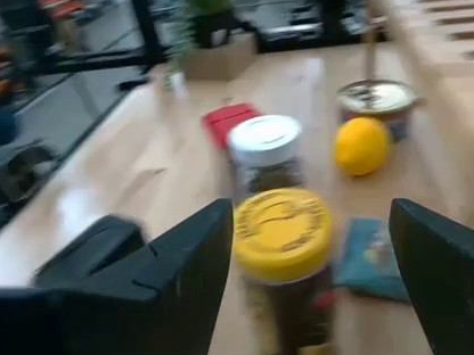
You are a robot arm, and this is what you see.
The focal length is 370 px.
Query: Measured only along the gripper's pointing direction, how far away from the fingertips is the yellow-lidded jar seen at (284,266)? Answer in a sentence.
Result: Moving straight along its axis, the tool tip reaches the level of the yellow-lidded jar seen at (284,266) after 3.1 centimetres.
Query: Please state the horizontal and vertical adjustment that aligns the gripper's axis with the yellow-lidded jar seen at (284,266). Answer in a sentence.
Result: Aligning the claw with the yellow-lidded jar seen at (284,266) in the gripper's frame takes 0.9 centimetres to the left and 4.1 centimetres down.
